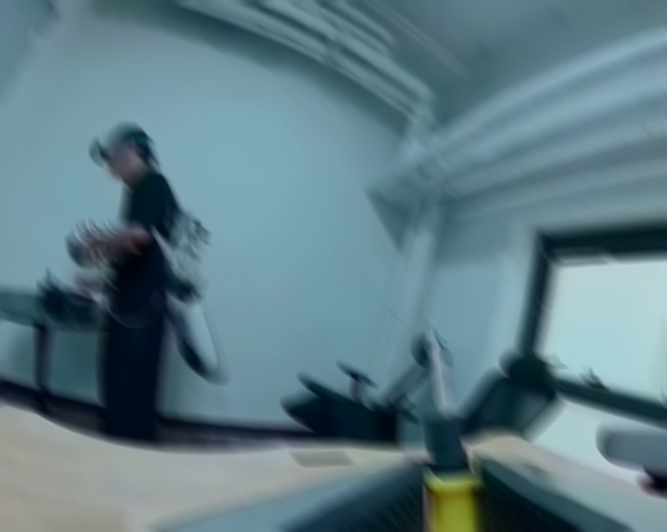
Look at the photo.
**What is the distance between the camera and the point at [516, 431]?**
~0.8 m

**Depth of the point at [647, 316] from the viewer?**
~0.8 m

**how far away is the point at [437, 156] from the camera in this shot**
~1.5 m

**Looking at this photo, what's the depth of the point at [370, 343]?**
~2.2 m

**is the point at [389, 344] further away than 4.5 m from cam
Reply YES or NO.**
NO

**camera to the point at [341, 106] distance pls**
~2.3 m

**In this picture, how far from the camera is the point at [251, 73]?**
~2.1 m

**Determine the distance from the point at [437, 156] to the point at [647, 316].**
~1.4 m

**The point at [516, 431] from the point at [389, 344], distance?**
~1.1 m

